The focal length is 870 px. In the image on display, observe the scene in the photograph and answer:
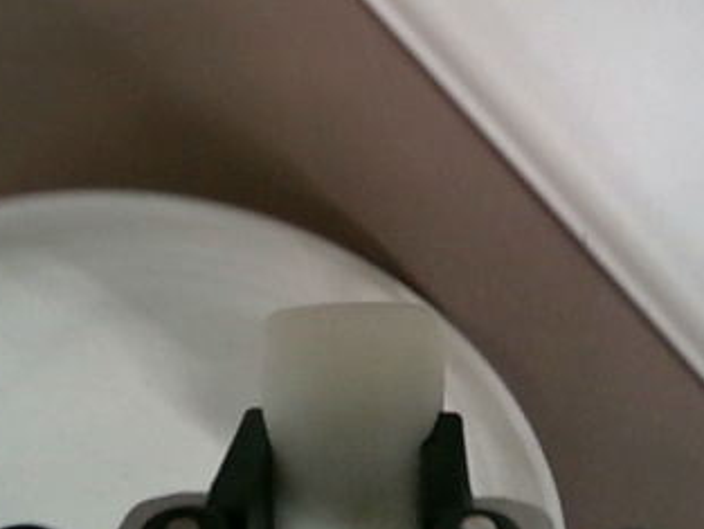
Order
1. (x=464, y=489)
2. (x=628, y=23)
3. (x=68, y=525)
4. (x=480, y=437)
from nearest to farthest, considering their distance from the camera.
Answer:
(x=464, y=489) → (x=628, y=23) → (x=480, y=437) → (x=68, y=525)

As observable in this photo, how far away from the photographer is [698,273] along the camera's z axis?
0.677 ft

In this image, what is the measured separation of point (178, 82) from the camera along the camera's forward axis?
0.632 ft

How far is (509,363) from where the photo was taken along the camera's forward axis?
0.709ft

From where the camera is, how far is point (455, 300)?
0.21 m

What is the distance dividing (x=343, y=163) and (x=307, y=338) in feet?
0.20

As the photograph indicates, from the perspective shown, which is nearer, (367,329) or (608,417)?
(367,329)

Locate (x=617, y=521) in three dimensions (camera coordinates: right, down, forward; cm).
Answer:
(7.0, 6.7, 23.2)

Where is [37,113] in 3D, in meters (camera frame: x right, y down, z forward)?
(-0.070, -0.034, 0.196)

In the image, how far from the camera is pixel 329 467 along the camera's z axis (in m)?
0.15

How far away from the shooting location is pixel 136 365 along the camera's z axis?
0.21m

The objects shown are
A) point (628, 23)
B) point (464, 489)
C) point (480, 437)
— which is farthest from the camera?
point (480, 437)

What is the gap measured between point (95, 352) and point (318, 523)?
0.09 meters

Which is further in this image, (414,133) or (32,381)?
(32,381)

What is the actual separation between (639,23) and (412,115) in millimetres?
54

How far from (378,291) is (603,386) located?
6.4 cm

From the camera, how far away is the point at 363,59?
0.19 m

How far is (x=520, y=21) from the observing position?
0.606 ft

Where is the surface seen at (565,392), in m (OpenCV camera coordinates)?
(0.053, 0.032, 0.219)

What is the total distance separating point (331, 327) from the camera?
0.15 m

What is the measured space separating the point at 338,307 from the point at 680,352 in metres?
0.10

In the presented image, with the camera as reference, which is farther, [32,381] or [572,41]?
[32,381]

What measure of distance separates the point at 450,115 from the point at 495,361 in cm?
6.2
